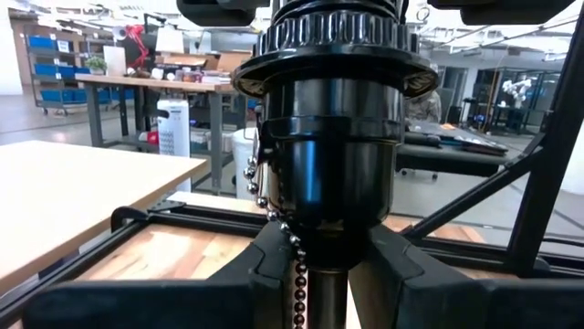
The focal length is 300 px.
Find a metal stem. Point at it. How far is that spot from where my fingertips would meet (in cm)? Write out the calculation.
Where the fingertips would meet: at (321, 218), depth ≈ 11.0 cm
Metal stem: at (327, 282), depth ≈ 8.2 cm
Ahead = object depth - fingertip depth = 8.2 - 11.0 = -2.8 cm
Right of the fingertips ≈ -0.1 cm
Down from the fingertips ≈ 1.3 cm
Straight-line distance = √(ahead² + right² + down²) = √((-2.8)² + (-0.1)² + 1.3²) = 3.1 cm
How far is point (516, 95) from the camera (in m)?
4.215
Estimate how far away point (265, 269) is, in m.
0.062
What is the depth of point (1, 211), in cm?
61.1
